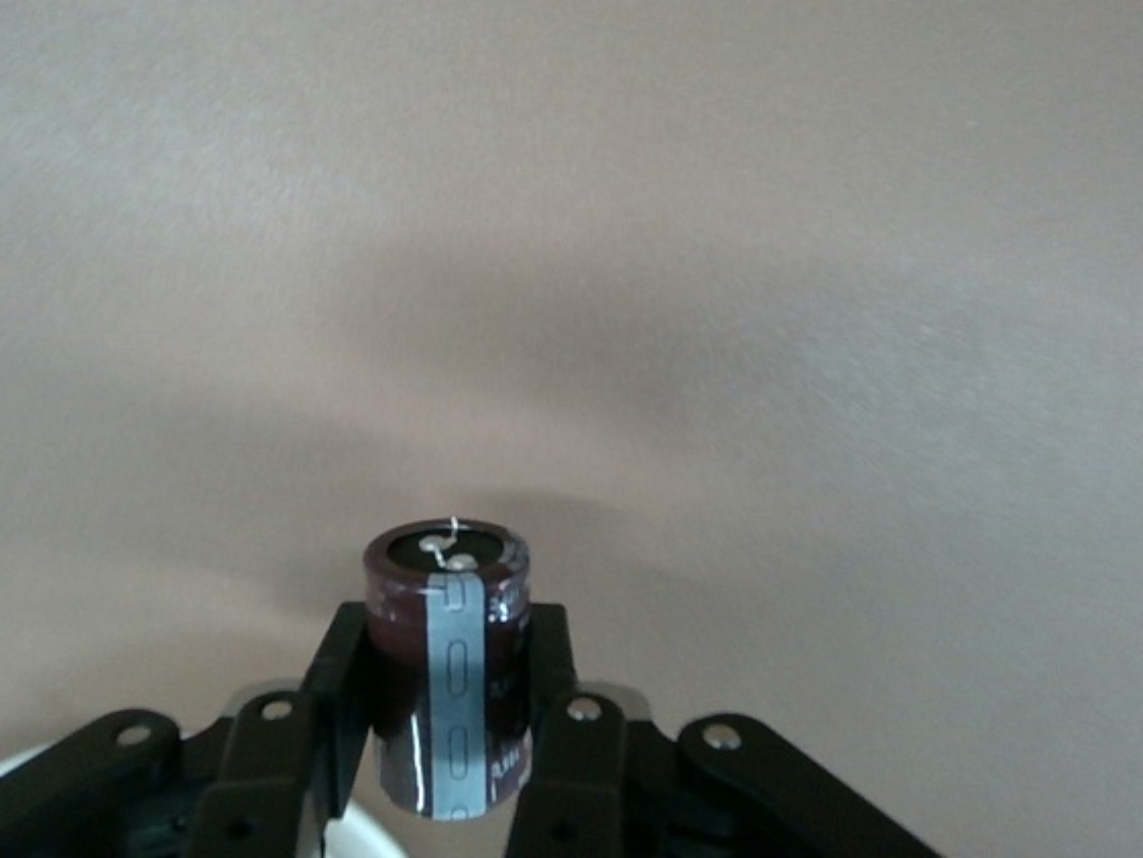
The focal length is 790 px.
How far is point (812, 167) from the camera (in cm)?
18.4
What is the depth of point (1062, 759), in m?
0.21
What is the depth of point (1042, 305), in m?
0.19
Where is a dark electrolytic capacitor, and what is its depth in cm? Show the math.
Position in the image: (444, 578)
Endpoints: (445, 521), (455, 818)
Size in the image = √((455 - 445)² + (818 - 521)²) = 297 px
Real size ≈ 5.1 cm
Depth = focal length × real size / size in the image = 790 × 5.1 / 297 = 13.6 cm
